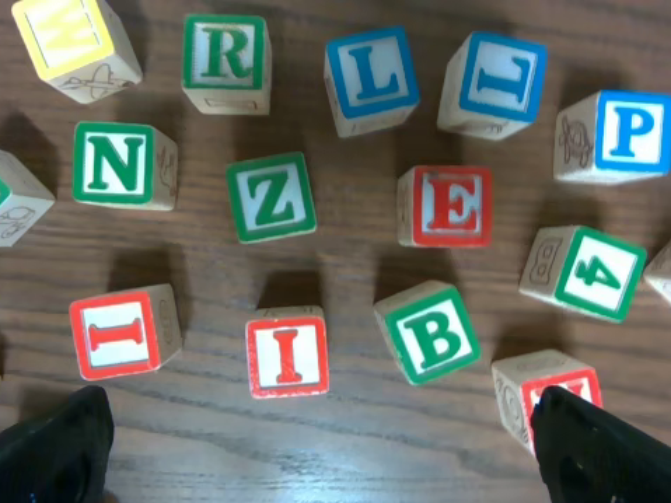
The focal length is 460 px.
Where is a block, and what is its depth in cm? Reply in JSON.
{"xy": [493, 81], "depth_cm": 17.0}
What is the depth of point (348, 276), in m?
0.201
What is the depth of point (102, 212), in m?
0.198
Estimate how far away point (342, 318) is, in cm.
20.1
